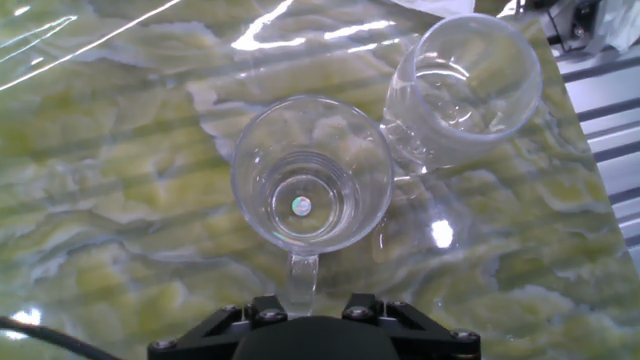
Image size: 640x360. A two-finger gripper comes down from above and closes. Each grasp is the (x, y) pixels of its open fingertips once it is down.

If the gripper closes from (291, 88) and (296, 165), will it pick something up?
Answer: Yes

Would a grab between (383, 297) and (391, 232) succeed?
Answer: No

